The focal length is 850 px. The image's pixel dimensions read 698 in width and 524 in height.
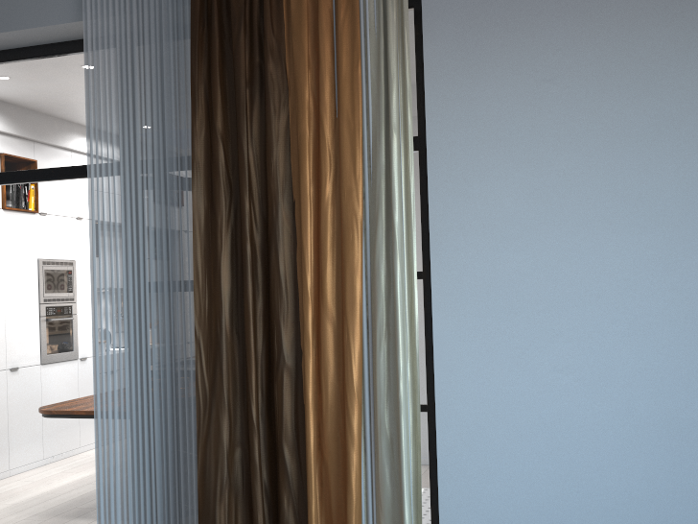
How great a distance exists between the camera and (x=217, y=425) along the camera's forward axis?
10.1ft

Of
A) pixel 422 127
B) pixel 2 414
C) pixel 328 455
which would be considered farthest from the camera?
pixel 2 414

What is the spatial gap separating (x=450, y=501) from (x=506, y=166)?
120 cm

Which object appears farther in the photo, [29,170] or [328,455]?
[29,170]

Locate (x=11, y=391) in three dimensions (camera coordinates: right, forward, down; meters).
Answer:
(-3.03, 7.56, 1.16)

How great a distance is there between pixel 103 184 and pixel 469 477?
1815 millimetres

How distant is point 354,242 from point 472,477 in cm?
93

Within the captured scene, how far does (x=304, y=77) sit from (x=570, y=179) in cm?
101

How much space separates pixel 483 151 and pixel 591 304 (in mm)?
650

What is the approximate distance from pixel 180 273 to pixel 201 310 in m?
0.26

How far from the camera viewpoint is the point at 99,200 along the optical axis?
3403 millimetres

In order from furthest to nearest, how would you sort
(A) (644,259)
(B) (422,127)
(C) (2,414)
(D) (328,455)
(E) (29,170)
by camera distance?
1. (C) (2,414)
2. (E) (29,170)
3. (B) (422,127)
4. (D) (328,455)
5. (A) (644,259)

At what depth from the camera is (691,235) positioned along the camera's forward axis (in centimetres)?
282

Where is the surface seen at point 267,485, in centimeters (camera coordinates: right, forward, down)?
(-30, 313, 83)

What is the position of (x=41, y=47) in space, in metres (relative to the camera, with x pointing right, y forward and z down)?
(-1.37, 3.79, -0.96)

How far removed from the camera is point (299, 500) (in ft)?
10.1

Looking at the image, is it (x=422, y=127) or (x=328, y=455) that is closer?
(x=328, y=455)

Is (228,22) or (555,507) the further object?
(228,22)

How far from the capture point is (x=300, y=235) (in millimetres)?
3128

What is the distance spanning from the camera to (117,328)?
338 centimetres

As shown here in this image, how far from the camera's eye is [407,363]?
3019 millimetres

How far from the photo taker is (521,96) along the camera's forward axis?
299 centimetres

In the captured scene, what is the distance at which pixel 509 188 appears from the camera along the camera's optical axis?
118 inches
